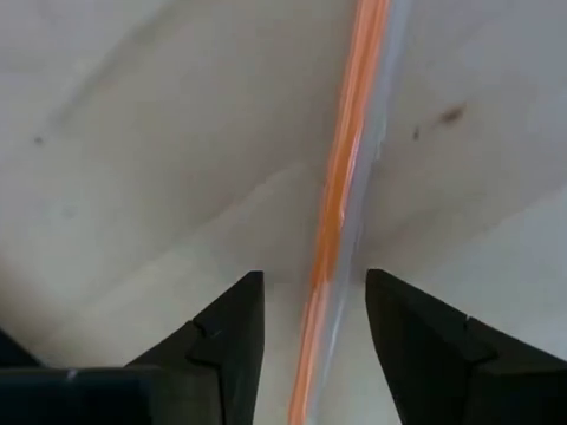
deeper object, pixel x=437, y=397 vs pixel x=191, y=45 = pixel x=191, y=45
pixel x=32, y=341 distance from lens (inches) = 5
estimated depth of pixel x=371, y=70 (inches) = 4
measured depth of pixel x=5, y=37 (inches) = 4
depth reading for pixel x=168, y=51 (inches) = 4
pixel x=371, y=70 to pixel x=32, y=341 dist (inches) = 6
